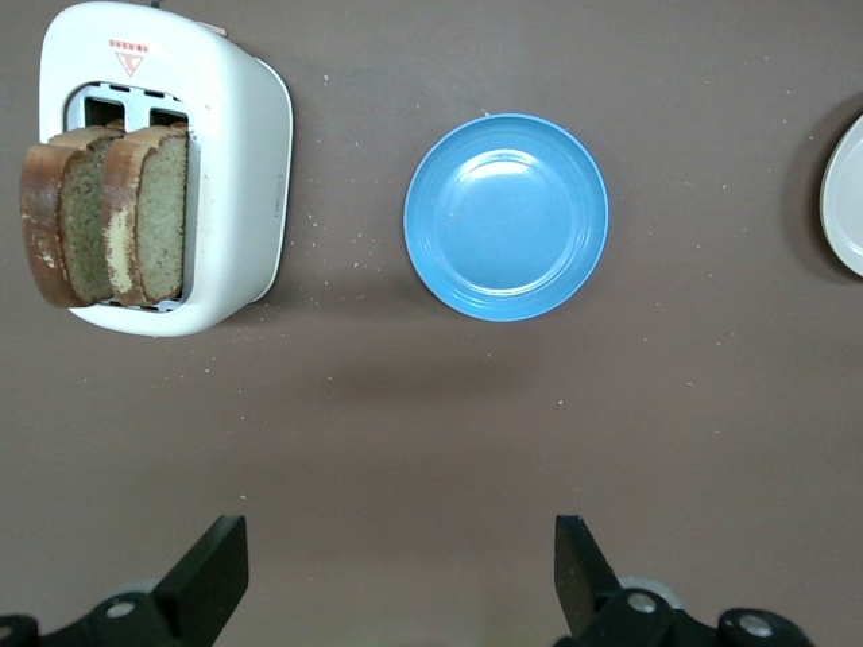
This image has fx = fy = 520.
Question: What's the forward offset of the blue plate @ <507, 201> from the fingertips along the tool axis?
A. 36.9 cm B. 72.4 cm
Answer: A.

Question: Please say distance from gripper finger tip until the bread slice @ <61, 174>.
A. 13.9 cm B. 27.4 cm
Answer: B.

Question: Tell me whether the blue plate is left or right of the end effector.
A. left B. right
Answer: B.

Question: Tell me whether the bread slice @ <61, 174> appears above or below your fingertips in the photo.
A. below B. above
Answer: B.

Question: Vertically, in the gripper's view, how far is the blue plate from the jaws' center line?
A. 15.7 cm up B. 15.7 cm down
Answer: A.

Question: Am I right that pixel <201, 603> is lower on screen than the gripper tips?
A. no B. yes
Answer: B.

